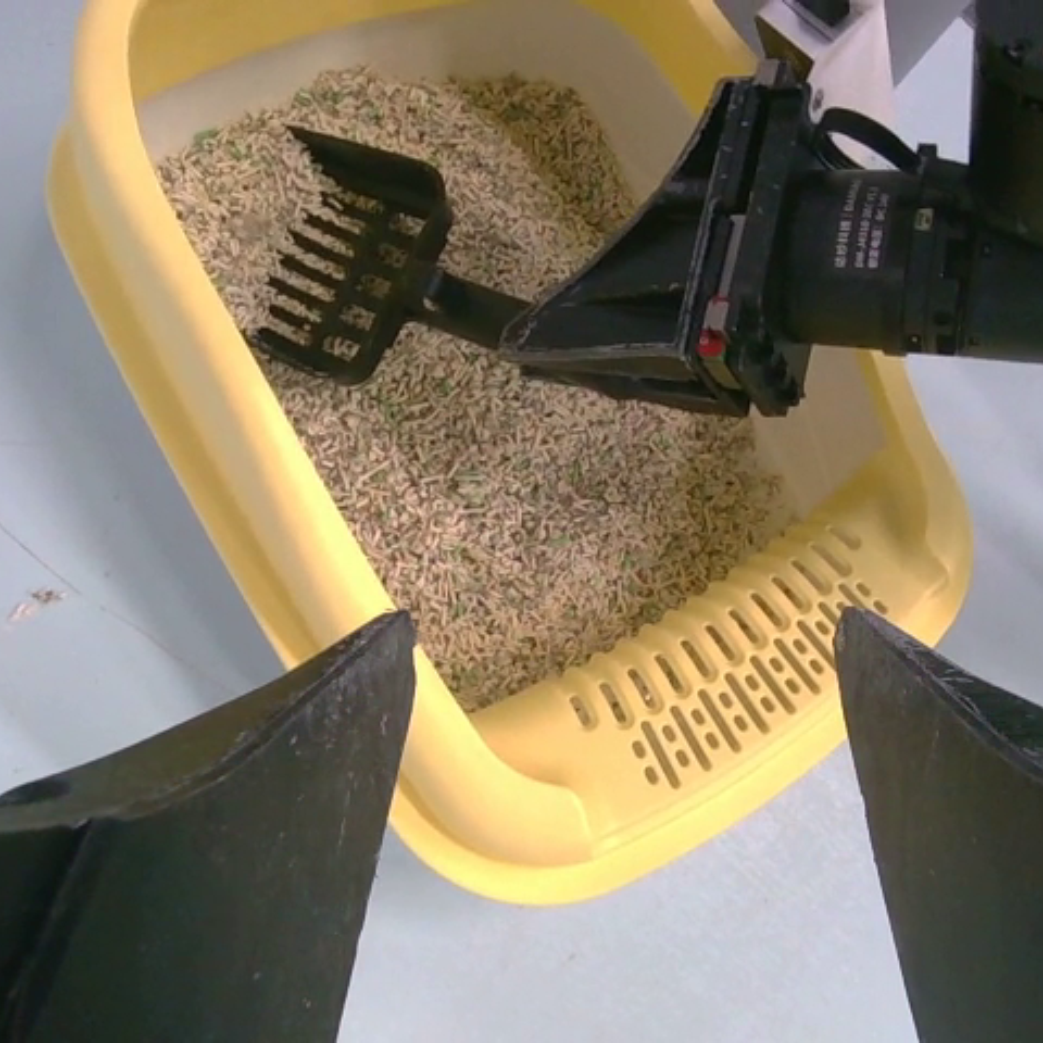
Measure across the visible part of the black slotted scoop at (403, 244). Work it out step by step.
Real span ≈ 8.5 cm
Edge pixels: (384, 355), (418, 162)
Span in the image = √((418 − 384)² + (355 − 162)²) = 196 px
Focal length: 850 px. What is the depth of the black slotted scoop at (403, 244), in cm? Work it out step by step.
Distance from the camera = focal length × real span / span in the image = 850 × 8.5 / 196 = 36.9 cm
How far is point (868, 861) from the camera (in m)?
0.406
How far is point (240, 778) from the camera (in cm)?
8.6
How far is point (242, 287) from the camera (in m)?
0.369
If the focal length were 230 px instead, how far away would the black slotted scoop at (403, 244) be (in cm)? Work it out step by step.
Distance from the camera = focal length × real span / span in the image = 230 × 8.5 / 196 = 10.0 cm
